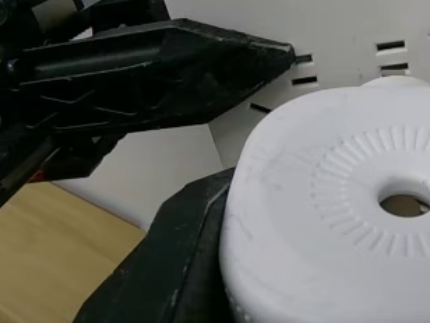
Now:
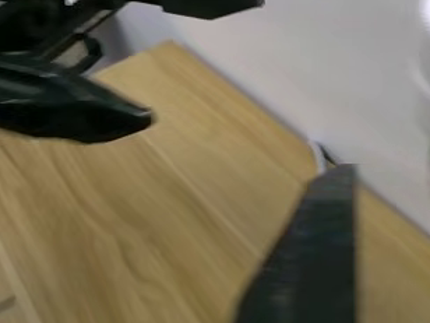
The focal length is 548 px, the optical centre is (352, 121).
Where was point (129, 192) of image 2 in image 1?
out of view
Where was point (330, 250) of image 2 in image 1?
on the gripper
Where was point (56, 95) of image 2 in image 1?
moved
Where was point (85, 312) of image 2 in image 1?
out of view
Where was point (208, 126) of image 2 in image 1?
[20, 233]
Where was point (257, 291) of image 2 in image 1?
on the gripper
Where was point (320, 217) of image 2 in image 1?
on the gripper
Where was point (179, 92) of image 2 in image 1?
out of view
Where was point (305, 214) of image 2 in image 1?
on the gripper
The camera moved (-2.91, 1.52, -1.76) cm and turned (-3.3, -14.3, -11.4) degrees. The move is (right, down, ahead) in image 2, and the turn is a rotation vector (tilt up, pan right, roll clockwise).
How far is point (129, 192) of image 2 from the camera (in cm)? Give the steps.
In image 1: out of view, so can't triangulate
Depth by eye ≈ 46.6 cm
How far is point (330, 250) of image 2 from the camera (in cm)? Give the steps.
In image 1: it moves with the camera, so can't triangulate
Depth by eye ≈ 7.3 cm
